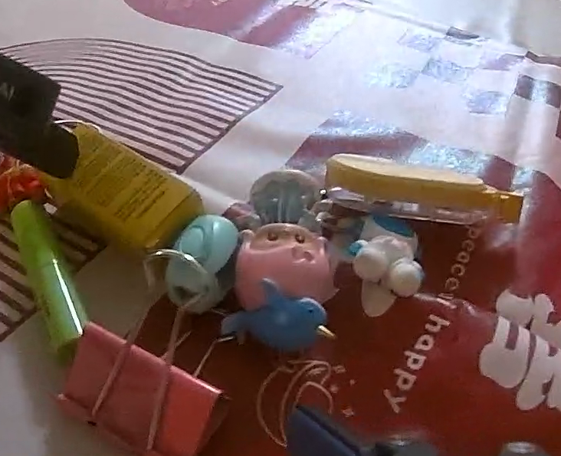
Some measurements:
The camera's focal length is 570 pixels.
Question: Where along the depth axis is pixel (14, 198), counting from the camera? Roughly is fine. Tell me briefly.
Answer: Pixel (14, 198) sits about 0.23 m away.

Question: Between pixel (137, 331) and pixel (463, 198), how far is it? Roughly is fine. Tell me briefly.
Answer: approx 0.14 m

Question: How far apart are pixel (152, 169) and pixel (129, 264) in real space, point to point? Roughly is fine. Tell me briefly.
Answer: ~0.04 m

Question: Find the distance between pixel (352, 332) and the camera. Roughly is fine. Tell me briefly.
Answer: Roughly 0.21 m from the viewpoint.

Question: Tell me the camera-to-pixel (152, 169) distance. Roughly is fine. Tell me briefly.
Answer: Looks like 0.21 m.

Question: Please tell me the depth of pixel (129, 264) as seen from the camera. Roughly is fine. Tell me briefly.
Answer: Around 0.23 m.

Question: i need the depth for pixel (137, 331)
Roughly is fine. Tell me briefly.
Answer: Approximately 0.20 m.

